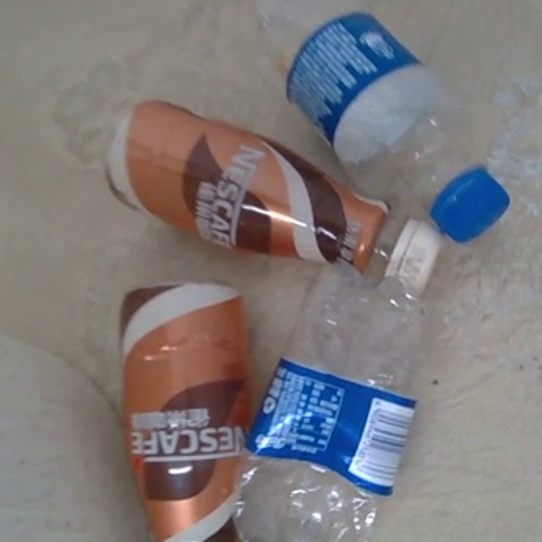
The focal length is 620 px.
(1) Suppose this photo were printed on window glass so it reads correctly from indoors. Seen from indoors, is the blue cap at pixel (472, 202) to the left or right of the brown-labelled bottle at pixel (185, 375)?
A: right
B: left
Solution: A
(2) A person stands opposite the camera, facing it. Is 'reach left from the brown-labelled bottle at pixel (185, 375)' the right advice for getting the blue cap at pixel (472, 202)?
A: yes
B: no
Solution: A
